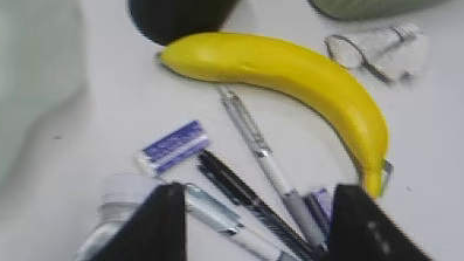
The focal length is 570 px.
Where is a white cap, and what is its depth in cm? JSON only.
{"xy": [126, 186], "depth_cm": 36.6}
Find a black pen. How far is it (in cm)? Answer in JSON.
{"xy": [213, 167], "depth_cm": 38.4}
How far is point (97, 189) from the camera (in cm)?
36.2
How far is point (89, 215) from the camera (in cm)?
35.3
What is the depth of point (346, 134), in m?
0.420
